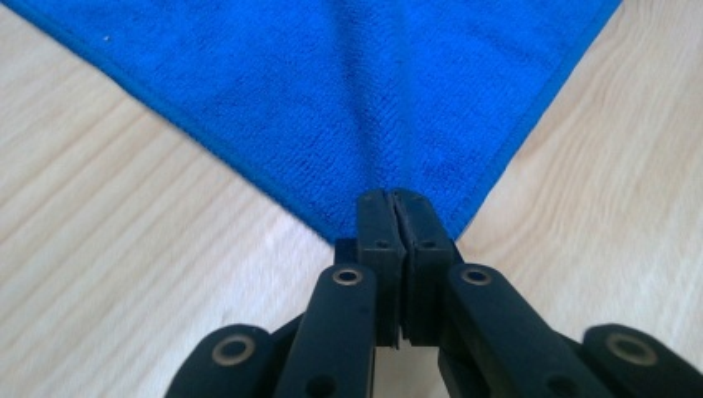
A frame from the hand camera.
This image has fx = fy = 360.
(1) Give me the depth of the cloth at <365, 108>.
a) 228 millimeters
b) 128 millimeters
Solution: b)
(2) Pixel <483, 63> is how far from the camera?
a) 274 millimeters
b) 41 millimeters
c) 77 millimeters
d) 146 millimeters
Solution: d)
(3) depth from camera for pixel <677, 304>
a) 75 millimeters
b) 116 millimeters
Solution: b)
(4) Is it pixel <181, 244> or pixel <372, 319> that's closer to the camera?
a) pixel <181, 244>
b) pixel <372, 319>
Solution: b)
(5) Need to know the nearer one: pixel <400, 87> or pixel <680, 65>.
a) pixel <680, 65>
b) pixel <400, 87>
Solution: b)
(6) I need to know if pixel <279, 108> is closer than 90 millimeters to the camera.
a) Yes
b) No
Solution: b)
